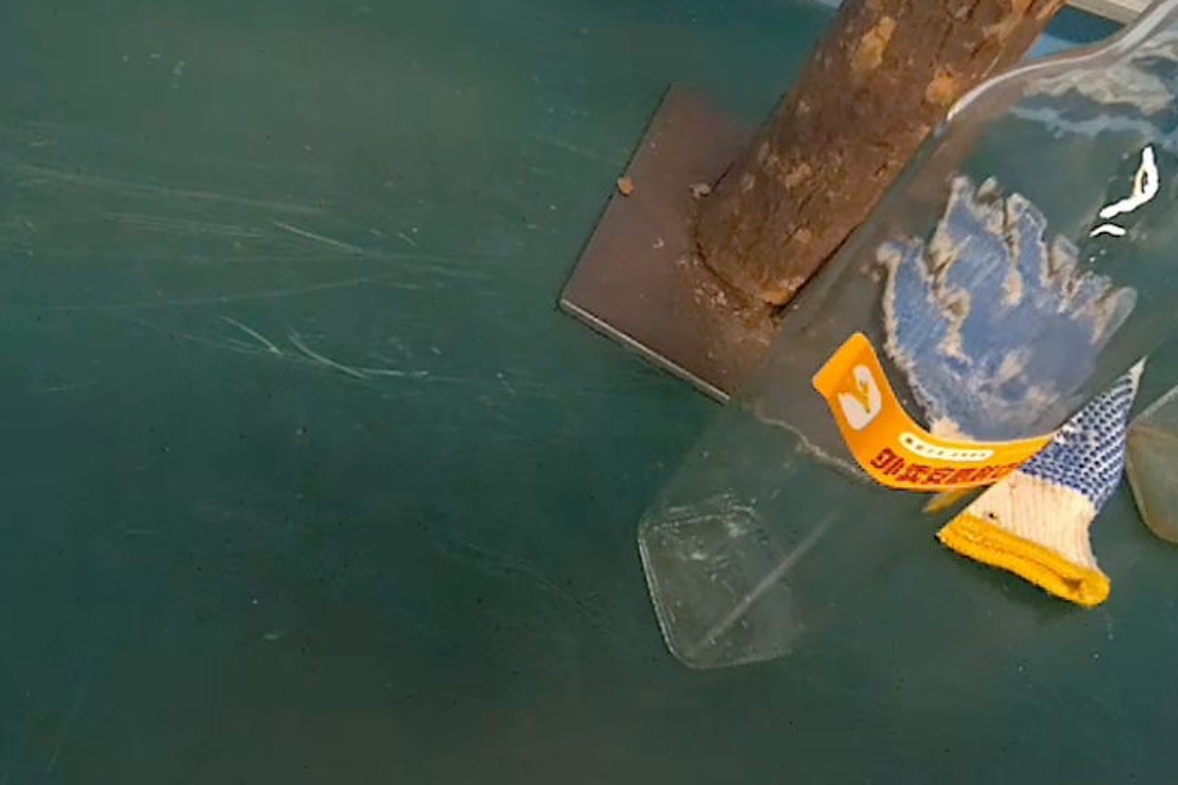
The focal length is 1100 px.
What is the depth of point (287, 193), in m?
0.366
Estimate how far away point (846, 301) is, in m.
0.251
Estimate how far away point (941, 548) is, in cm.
40.2
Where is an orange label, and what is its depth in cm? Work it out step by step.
Location: (905, 457)
Edge pixels: (814, 378), (999, 478)
Size in the image = √((999 - 814)² + (478 - 378)²) = 210 px
Real size ≈ 4.8 cm
Depth = focal length × real size / size in the image = 1100 × 4.8 / 210 = 25.1 cm
